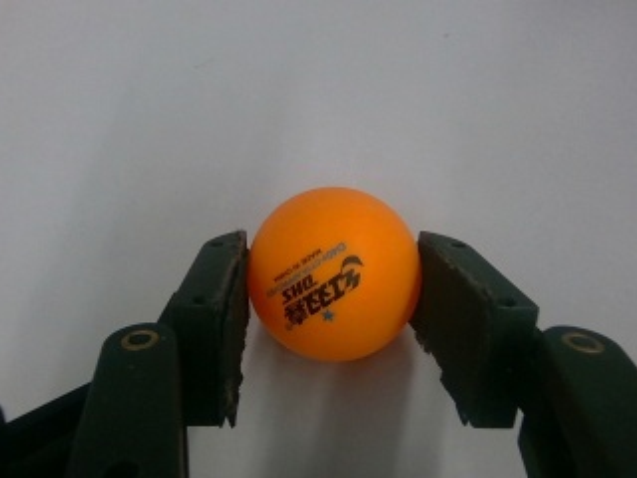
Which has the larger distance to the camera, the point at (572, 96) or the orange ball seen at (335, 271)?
the point at (572, 96)
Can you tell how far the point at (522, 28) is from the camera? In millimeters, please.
~158 millimeters
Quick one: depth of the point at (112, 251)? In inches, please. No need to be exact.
~5 inches
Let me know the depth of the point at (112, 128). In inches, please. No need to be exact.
~6 inches
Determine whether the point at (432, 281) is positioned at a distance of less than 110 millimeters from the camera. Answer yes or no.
yes
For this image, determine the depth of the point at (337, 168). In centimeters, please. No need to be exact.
~14 centimeters
